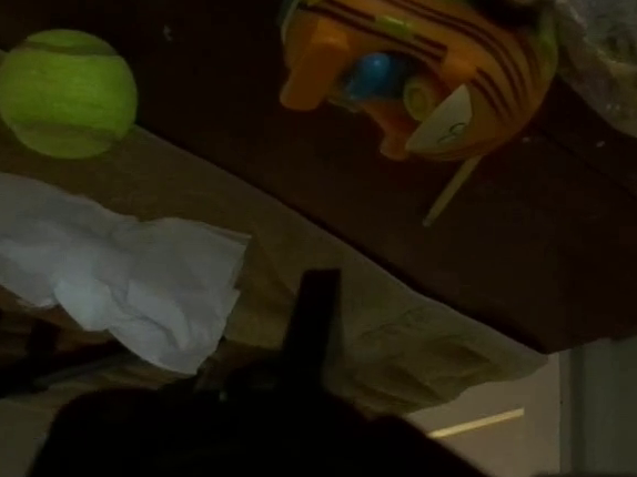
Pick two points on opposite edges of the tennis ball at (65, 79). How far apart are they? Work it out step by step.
True span ≈ 6.1 cm
Edge pixels: (65, 29), (65, 159)
Span in pixels = 159 - 29 = 130 px
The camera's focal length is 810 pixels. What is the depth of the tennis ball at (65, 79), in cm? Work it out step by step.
Depth = focal length * true span / span in pixels = 810 * 6.1 / 130 = 38.0 cm
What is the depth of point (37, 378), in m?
0.764
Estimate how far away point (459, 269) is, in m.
0.568
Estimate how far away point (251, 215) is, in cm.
52.0
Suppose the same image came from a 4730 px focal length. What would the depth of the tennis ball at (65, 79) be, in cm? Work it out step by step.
Depth = focal length * true span / span in pixels = 4730 * 6.1 / 130 = 221.9 cm
